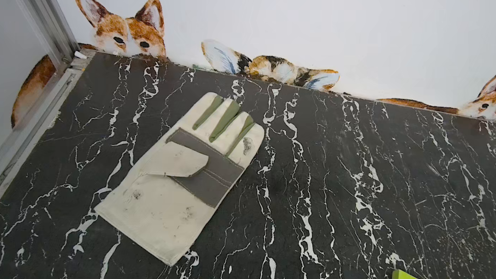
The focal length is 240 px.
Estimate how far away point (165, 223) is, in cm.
30.4
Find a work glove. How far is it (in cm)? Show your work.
Position in the image: (161, 206)
Endpoints: (131, 239), (246, 113)
Size in pixels = √((246 - 131)² + (239 - 113)²) = 171 px
Real size ≈ 24.1 cm
Depth = focal length × real size / size in pixels = 240 × 24.1 / 171 = 33.8 cm
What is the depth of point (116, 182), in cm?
32.4
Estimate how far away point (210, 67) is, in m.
0.50
